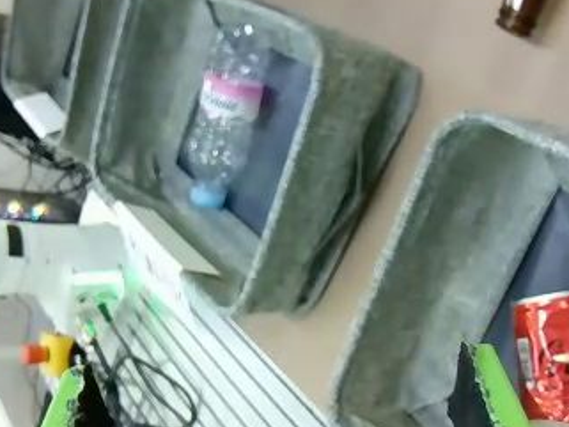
Query: I need to know which of the spot at (474, 117) and the spot at (362, 381) is farther from the camera.
Result: The spot at (362, 381) is more distant.
Query: I need to know which of the spot at (139, 358) and the spot at (429, 271) is farther from the camera.
Result: The spot at (139, 358) is more distant.
Query: I need to know which of the spot at (20, 101) and the spot at (183, 163) is farther from the camera.
Result: The spot at (20, 101) is more distant.
Query: Tell me the distance from the viewpoint to the spot at (408, 383).
Result: 44.0 cm or so.
Query: Please estimate how far the spot at (362, 381) lies from the spot at (408, 383).
Result: ~4.3 cm
